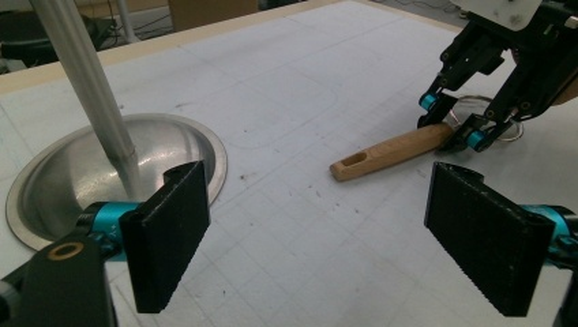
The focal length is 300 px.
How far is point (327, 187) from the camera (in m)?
0.230
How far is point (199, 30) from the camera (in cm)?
44.6
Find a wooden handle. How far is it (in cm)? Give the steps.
Location: (390, 153)
Edge pixels: (388, 141), (396, 163)
Size in pixels = sqrt((396 - 388)^2 + (163 - 141)^2) = 23 px
Physical size: about 1.9 cm
Distance = focal length * physical size / size in pixels = 300 * 1.9 / 23 = 24.8 cm
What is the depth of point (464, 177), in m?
0.087
